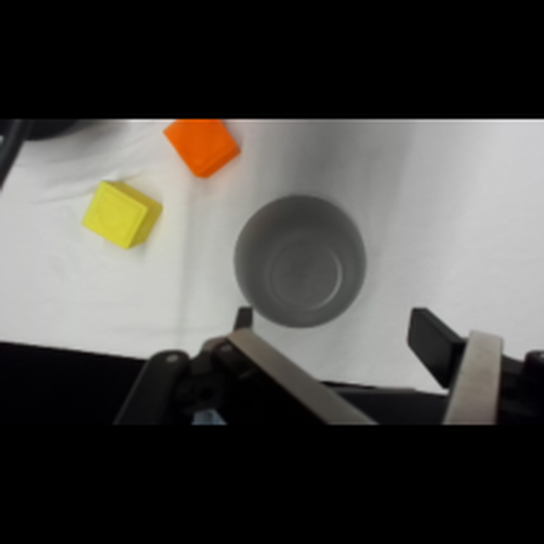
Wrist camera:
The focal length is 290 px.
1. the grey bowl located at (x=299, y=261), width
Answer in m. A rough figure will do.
0.16 m
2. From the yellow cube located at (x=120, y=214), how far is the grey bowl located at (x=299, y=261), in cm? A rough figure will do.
20 cm
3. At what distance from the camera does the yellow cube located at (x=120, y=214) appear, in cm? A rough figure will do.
32 cm
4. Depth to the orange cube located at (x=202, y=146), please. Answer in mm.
304 mm
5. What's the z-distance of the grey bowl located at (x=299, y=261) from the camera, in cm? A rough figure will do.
34 cm
